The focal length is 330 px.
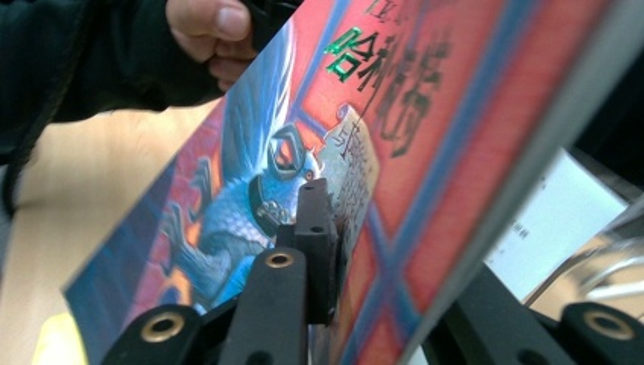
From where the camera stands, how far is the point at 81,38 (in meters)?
0.226

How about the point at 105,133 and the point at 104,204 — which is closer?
the point at 104,204

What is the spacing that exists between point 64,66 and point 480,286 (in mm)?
291

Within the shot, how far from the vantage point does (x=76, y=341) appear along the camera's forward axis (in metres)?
0.241

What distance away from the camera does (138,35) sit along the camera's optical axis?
0.711ft

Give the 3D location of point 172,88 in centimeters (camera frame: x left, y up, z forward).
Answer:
(10.8, 6.9, 23.9)

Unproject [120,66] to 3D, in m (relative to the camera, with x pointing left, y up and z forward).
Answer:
(0.142, 0.083, 0.232)

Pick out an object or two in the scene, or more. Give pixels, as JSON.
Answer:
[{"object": "cover", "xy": [442, 171]}]

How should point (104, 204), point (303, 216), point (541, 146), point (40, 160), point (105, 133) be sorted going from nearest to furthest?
point (541, 146)
point (303, 216)
point (104, 204)
point (40, 160)
point (105, 133)

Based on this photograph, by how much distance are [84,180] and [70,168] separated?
0.109ft

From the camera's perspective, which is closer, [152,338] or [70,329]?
[152,338]

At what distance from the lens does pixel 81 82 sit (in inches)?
9.58

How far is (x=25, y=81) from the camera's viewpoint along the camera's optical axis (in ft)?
0.767

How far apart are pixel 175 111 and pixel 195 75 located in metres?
0.324

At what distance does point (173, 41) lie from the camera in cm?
21.0

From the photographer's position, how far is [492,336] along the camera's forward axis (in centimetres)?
5.1

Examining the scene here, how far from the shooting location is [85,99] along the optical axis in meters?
0.252

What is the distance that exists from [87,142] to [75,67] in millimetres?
239
